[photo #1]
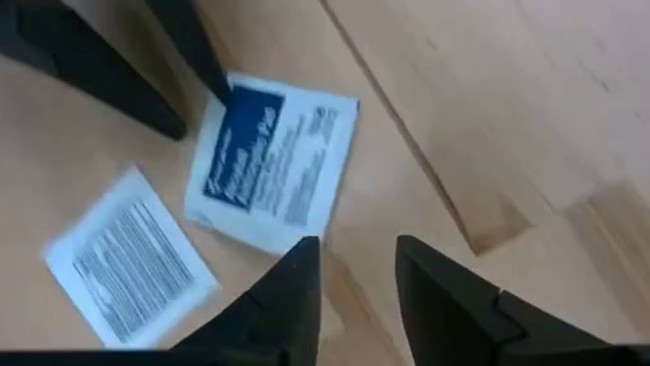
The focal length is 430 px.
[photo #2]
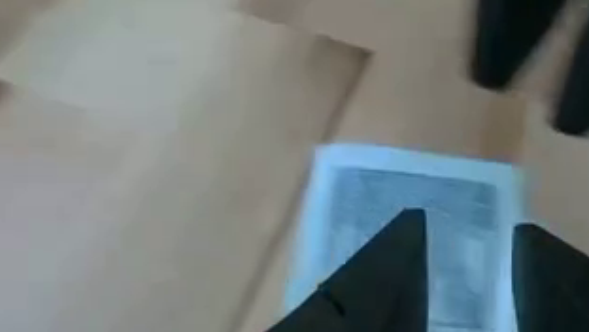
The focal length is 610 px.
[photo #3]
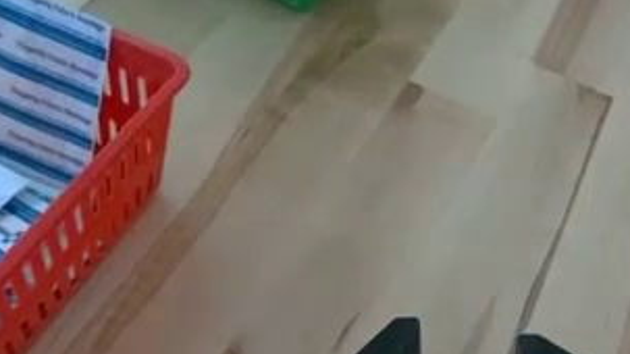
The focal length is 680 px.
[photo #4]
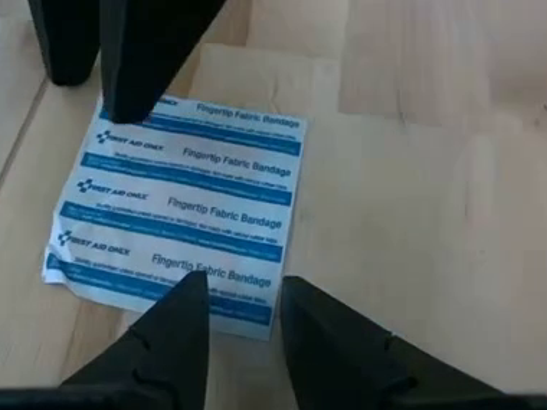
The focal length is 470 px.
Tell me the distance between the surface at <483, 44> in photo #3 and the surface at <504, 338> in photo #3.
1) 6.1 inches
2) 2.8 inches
1
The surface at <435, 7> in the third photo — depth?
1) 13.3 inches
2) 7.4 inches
1
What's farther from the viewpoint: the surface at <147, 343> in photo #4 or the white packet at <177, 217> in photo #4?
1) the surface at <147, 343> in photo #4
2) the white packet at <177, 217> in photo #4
2
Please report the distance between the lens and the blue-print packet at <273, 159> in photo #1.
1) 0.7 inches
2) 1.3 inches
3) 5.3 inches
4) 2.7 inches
3
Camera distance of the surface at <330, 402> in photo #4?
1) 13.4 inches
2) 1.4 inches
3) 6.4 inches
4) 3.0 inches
4
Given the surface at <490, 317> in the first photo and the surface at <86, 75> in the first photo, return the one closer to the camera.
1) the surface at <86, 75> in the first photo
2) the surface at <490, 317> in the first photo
2
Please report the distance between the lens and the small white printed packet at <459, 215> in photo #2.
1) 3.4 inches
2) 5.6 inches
2
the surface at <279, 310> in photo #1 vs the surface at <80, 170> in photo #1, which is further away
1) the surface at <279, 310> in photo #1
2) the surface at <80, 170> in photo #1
2
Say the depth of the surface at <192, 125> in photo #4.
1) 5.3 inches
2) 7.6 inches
1
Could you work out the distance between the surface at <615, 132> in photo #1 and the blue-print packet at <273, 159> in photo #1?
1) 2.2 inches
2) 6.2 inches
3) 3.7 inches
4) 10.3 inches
3
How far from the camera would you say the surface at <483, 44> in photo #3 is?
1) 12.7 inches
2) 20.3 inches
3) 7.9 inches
1
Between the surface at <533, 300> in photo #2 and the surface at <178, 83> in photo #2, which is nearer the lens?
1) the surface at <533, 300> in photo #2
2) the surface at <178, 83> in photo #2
1
